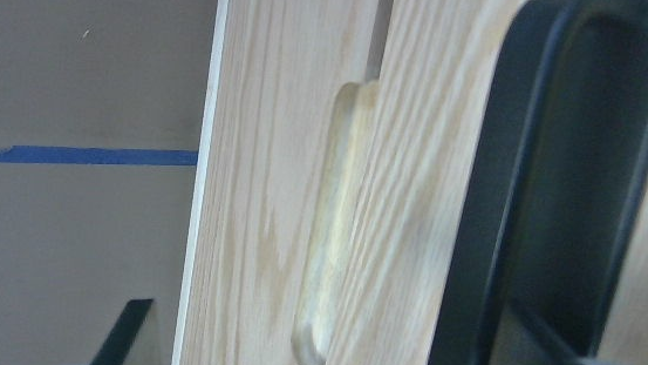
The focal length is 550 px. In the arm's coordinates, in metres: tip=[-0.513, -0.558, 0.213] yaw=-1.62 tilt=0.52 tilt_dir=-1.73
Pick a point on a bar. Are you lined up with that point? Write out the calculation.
Bar: pixel (536, 171)
Spot straight below the gripper: (137, 169)
Gap right in the picture ≈ 0.026 m
Gap up in the picture ≈ 0.049 m
Picture right, in the arm's axes = (cos(yaw), sin(yaw)) = (cos(-1.62), sin(-1.62)) = (-0.049, -0.999)
Picture up, in the arm's axes = (-sin(yaw), cos(yaw)) = (0.999, -0.049)
Move = gap right × picture right + gap up × picture up = 0.026 × (-0.049, -0.999) + 0.049 × (0.999, -0.049) = (0.048, -0.028) m
New position = tip + move = (-0.513, -0.558) + (0.048, -0.028) = (-0.465, -0.586) m
Distance to move = √(0.048² + (-0.028)²) = 0.056 m
Lined up (within 0.02 m)? 0.056 ≥ 0.02, so no
